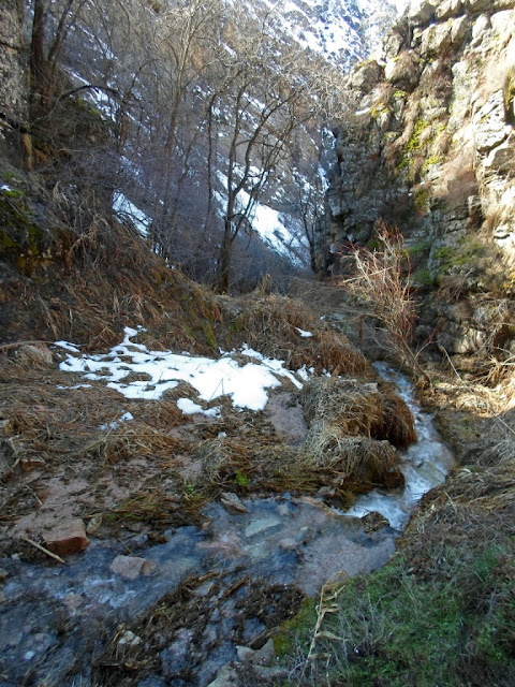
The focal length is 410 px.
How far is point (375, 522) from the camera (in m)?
3.18
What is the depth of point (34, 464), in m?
2.90
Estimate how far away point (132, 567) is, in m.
2.29
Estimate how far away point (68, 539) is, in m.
2.31
